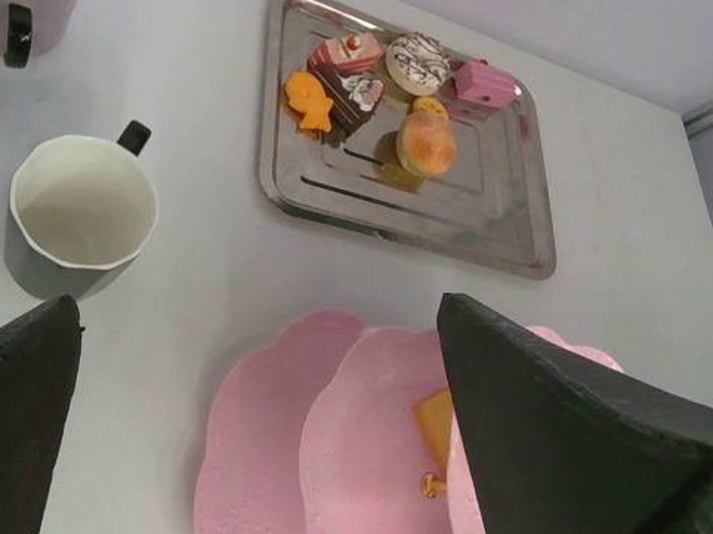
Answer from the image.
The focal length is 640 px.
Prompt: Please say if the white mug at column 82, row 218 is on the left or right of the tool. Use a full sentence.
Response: For alignment with the white mug at column 82, row 218, the direction of travel is left.

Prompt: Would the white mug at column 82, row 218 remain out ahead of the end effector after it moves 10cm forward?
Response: Yes.

